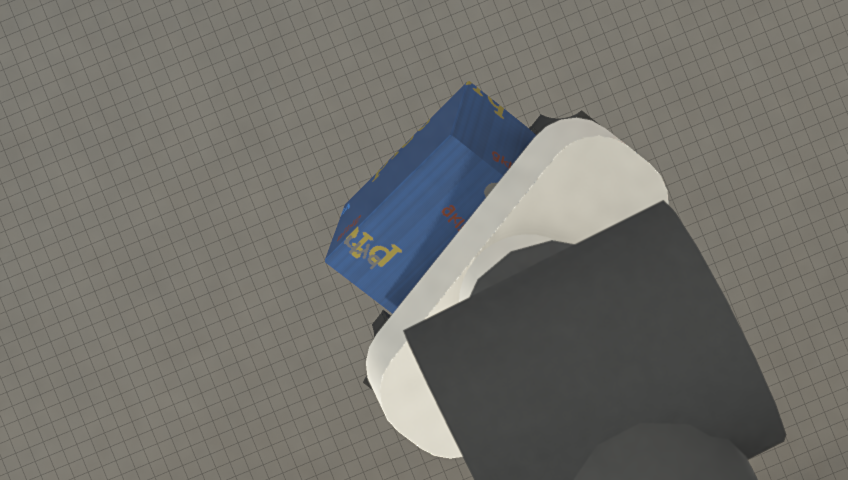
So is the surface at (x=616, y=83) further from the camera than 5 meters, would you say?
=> No
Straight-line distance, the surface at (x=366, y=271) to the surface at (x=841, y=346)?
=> 1.08 meters or so.
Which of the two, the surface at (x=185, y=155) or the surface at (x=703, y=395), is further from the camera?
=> I think the surface at (x=185, y=155).
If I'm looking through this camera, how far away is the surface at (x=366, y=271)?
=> Depth: 1.09 meters.
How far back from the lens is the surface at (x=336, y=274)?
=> 2.11 meters from the camera.
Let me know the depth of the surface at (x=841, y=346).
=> It's 2.11 meters away.
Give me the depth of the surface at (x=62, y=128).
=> The depth is 2.11 meters.
